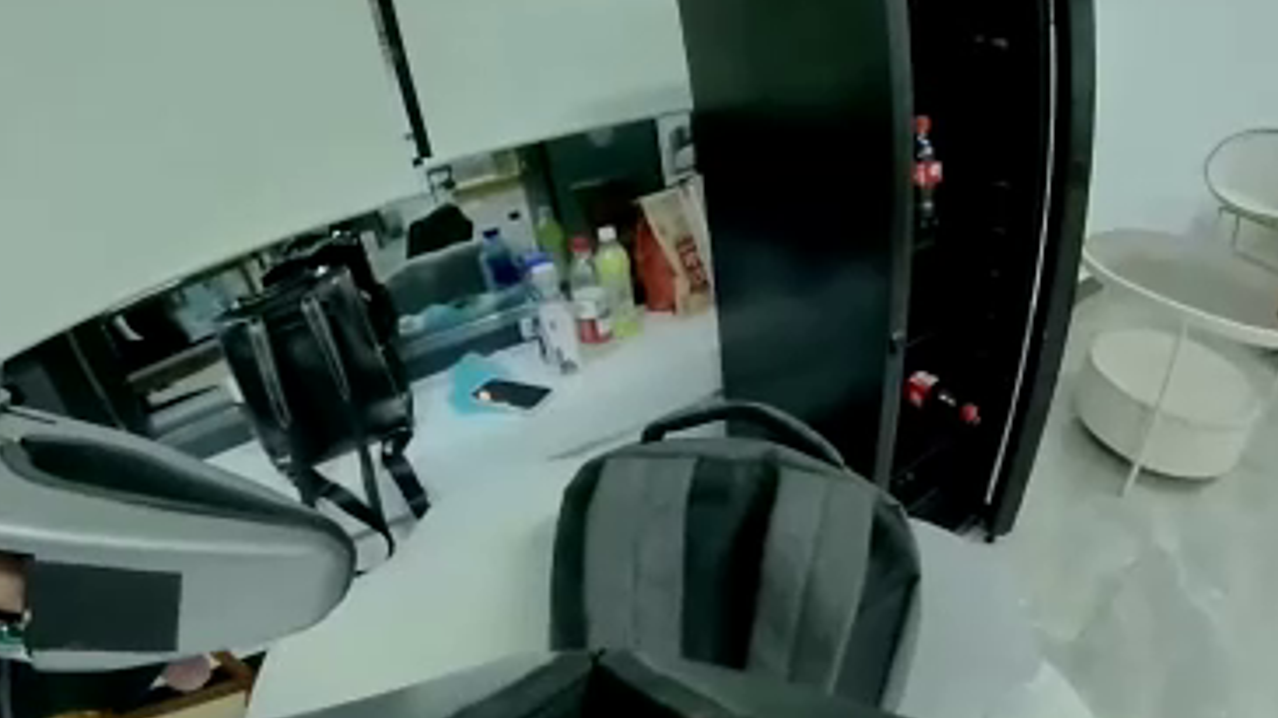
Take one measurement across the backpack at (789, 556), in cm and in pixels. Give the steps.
Physical span ≈ 26.6 cm
Edge pixels: (556, 516), (919, 579)
Apparent span = √((919 − 556)² + (579 − 516)²) = 368 px
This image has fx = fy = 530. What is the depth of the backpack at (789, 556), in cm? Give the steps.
Distance from the camera = focal length × physical span / apparent span = 530 × 26.6 / 368 = 38.3 cm
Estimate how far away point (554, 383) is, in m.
0.921
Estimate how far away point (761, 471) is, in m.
0.369
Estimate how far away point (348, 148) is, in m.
0.761
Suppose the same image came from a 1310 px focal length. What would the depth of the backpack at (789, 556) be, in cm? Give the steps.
Distance from the camera = focal length × physical span / apparent span = 1310 × 26.6 / 368 = 94.7 cm
